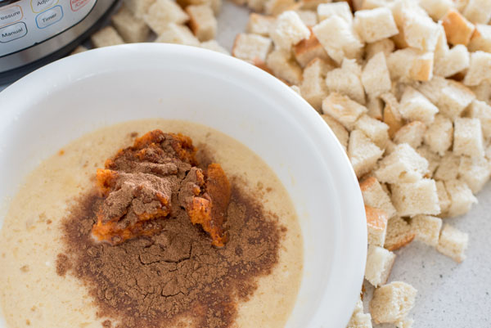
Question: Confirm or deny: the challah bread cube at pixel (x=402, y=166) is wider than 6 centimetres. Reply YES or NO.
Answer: NO.

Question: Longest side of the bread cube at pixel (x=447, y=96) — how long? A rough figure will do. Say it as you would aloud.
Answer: Three centimetres.

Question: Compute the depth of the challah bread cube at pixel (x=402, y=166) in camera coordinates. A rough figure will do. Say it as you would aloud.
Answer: Forty-six centimetres.

